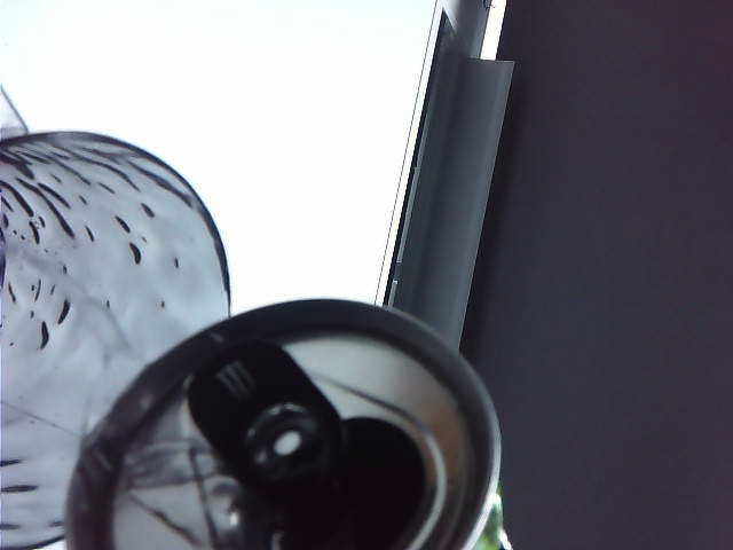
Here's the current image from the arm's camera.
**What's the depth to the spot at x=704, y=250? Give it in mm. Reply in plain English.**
From where the picture was taken, the spot at x=704, y=250 is about 459 mm away.

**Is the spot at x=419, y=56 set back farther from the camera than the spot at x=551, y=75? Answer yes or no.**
no

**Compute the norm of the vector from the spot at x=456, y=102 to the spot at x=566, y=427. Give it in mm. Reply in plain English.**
Taking depth into account, the spot at x=456, y=102 and the spot at x=566, y=427 are 344 mm apart.

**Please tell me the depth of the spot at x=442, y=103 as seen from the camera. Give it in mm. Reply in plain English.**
The depth of the spot at x=442, y=103 is 524 mm.

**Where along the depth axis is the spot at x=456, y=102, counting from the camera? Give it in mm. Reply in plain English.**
The estimated depth of the spot at x=456, y=102 from the camera is 552 mm.

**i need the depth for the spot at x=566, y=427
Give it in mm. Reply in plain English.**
The range from the camera to the spot at x=566, y=427 is 489 mm.

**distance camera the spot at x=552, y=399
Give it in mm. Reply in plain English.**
From the viewpoint of this photo, the spot at x=552, y=399 is 498 mm away.

